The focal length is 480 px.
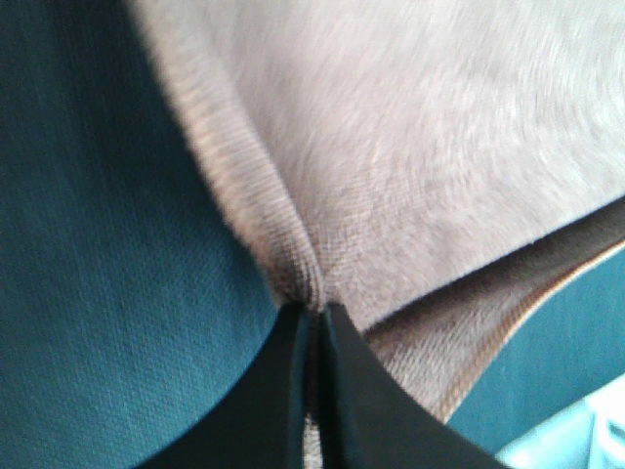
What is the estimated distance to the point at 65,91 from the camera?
12.3 cm

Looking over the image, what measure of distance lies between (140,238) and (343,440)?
0.094 meters

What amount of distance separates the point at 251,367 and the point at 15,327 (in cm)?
8.1

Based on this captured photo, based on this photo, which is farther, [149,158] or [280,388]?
[149,158]

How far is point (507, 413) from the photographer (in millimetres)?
254

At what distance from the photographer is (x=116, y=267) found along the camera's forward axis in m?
0.140

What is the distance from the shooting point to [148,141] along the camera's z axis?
0.444 ft

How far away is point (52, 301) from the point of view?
13.3 cm

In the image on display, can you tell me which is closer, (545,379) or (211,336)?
(211,336)

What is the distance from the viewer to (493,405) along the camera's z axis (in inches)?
9.69

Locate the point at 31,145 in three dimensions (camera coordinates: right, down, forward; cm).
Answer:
(-7.0, -1.7, 12.3)

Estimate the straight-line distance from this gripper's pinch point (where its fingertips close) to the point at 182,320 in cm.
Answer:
5.1

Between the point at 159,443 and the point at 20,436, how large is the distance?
1.59 inches

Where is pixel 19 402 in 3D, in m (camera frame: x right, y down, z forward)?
(-0.081, 0.052, 0.135)

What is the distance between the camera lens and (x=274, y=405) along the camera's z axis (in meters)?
0.075

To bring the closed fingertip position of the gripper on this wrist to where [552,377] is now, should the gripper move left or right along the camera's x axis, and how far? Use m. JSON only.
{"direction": "right", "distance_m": 0.133}

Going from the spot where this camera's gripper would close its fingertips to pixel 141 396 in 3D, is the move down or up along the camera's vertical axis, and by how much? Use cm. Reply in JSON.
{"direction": "down", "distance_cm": 2.5}

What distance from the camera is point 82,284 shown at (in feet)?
0.448

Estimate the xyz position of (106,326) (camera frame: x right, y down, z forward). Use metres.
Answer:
(-0.060, 0.033, 0.142)

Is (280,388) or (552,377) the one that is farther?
(552,377)

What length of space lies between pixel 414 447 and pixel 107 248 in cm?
10.4

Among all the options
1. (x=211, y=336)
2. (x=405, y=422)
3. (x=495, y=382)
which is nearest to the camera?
(x=405, y=422)

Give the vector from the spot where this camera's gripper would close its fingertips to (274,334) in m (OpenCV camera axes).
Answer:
(-0.007, -0.007, -0.022)

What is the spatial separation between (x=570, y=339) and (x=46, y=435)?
0.256 m

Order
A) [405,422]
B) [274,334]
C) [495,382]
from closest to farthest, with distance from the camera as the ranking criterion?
[405,422]
[274,334]
[495,382]

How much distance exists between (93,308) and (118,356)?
0.68 inches

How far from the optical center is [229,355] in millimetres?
163
